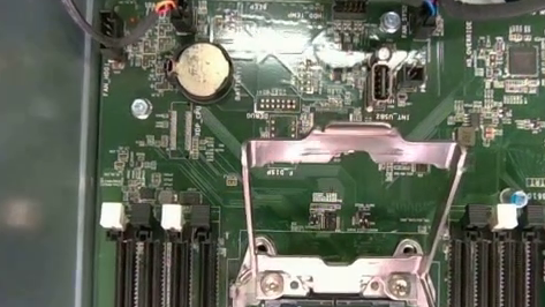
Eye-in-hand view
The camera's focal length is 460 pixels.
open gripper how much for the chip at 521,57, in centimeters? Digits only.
1.1
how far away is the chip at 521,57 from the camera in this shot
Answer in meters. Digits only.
0.175
